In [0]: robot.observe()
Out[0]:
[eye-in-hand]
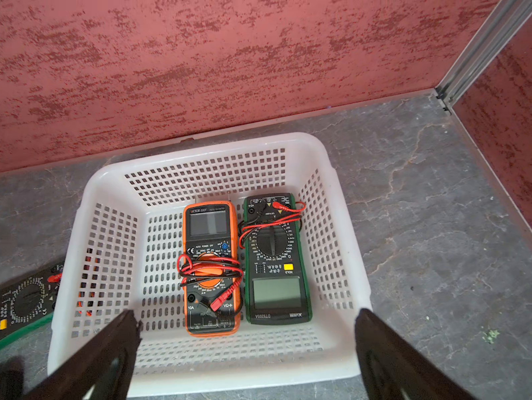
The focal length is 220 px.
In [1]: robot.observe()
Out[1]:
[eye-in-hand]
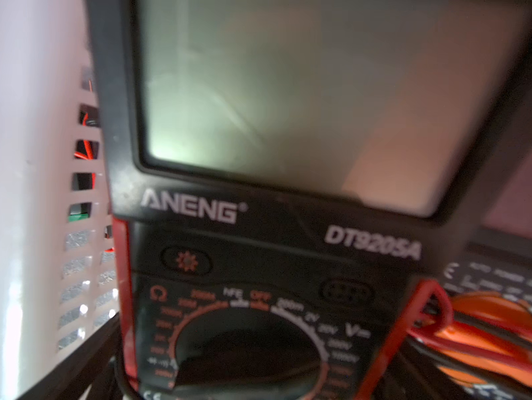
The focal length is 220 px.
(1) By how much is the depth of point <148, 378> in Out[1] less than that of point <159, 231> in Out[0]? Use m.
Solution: 0.302 meters
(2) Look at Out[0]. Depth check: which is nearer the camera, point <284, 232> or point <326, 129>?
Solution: Point <284, 232>
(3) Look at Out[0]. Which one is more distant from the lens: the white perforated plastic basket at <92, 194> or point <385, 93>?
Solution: Point <385, 93>
